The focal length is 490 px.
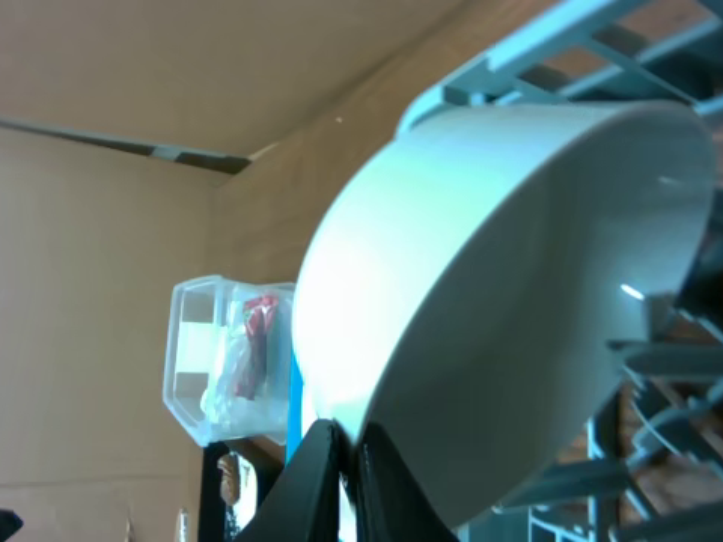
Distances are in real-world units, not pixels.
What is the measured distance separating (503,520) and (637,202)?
181 millimetres

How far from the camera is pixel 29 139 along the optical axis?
36.29 inches

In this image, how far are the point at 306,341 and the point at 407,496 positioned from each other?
0.046m

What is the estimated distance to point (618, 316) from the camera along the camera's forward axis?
0.152m

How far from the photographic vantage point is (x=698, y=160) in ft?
0.398

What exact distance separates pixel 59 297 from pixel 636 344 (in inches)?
41.25

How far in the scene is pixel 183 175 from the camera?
3.517ft

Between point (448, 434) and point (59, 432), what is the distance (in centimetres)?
104.0

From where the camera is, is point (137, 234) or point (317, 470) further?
point (137, 234)

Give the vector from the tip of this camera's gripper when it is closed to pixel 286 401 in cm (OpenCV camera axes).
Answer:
(-8.7, 12.2, 49.0)

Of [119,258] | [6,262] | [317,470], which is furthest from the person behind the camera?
[119,258]

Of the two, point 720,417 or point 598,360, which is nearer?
point 598,360

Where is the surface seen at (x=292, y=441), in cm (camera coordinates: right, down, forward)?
(-7.5, 18.5, 52.8)

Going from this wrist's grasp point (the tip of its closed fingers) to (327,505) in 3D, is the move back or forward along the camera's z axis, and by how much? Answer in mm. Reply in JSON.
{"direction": "back", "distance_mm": 27}

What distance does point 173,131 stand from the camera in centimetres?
77.3

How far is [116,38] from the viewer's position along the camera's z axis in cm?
46.8

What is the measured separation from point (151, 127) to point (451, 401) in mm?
762

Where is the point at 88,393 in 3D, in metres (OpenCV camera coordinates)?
(-0.552, 0.248, 0.965)

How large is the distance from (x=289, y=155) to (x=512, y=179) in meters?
0.624

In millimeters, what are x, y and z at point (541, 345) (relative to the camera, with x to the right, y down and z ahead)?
(57, 24, 156)

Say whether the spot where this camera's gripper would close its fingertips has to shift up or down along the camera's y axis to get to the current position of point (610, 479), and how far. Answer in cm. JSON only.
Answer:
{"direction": "down", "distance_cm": 5.2}

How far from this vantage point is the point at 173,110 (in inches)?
26.43

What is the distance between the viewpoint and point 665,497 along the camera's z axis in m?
0.208

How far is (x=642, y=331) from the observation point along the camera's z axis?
0.496 ft

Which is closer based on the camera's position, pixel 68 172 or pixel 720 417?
pixel 720 417

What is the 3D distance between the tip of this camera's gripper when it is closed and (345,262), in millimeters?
36

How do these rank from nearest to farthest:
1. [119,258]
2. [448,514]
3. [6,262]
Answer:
[448,514]
[6,262]
[119,258]
